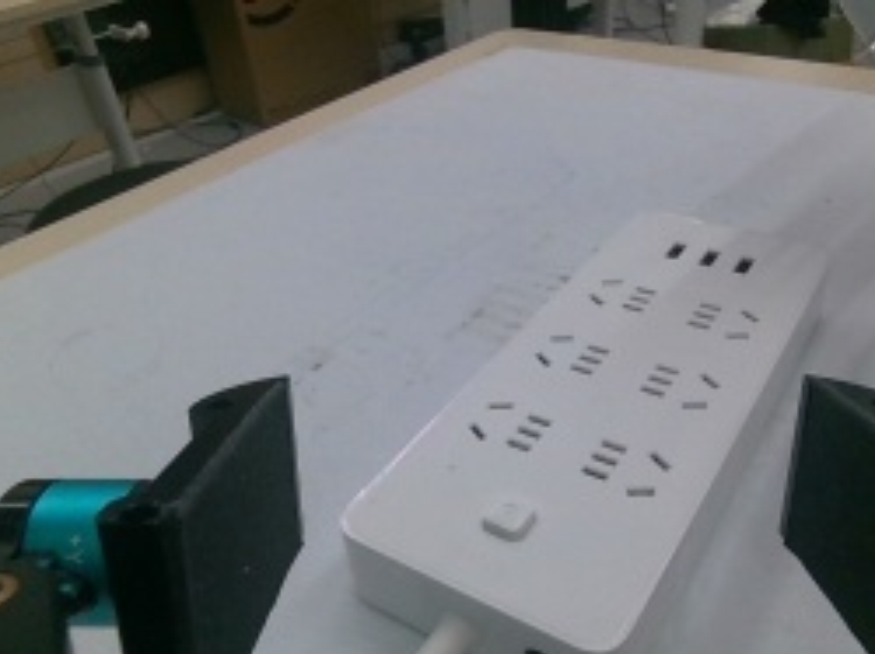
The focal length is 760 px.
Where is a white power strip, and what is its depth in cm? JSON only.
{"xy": [530, 526], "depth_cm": 20.3}
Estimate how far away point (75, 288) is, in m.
0.40
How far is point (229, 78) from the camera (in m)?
2.85
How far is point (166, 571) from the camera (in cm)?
6.9
